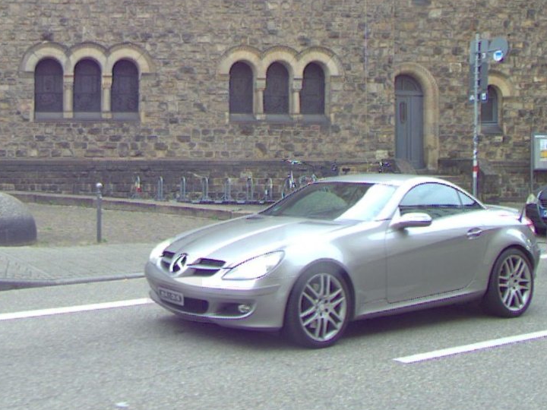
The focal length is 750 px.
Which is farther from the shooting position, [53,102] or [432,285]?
[53,102]

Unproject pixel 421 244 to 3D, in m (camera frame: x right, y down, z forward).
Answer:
(1.23, 0.31, 6.97)

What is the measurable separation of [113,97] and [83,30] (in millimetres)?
1960

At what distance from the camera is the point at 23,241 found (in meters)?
10.3

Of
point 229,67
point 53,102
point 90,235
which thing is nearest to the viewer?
point 90,235

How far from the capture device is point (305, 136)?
840 inches

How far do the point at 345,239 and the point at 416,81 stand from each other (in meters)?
18.1

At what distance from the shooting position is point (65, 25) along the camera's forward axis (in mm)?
18975

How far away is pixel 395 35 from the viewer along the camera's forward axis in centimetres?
2315

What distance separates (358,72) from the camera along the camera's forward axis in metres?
21.6

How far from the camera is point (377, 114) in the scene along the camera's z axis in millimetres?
21888

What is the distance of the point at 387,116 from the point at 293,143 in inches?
110

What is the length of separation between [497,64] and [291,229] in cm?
1957

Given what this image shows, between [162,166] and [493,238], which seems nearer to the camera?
[493,238]

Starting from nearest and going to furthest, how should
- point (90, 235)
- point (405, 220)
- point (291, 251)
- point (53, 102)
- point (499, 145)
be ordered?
1. point (291, 251)
2. point (405, 220)
3. point (90, 235)
4. point (53, 102)
5. point (499, 145)

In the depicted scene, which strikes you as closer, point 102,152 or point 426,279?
point 426,279

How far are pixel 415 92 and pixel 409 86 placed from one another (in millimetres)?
249

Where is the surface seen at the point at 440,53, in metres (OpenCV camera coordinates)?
(4.80, -4.37, 23.58)

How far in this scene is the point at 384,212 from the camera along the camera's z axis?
6.67 meters

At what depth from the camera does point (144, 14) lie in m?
19.7

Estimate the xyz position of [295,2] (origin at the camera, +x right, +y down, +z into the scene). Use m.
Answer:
(0.58, -5.38, 20.95)

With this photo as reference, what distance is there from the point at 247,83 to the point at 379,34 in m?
3.91

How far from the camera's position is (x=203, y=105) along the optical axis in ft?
66.8
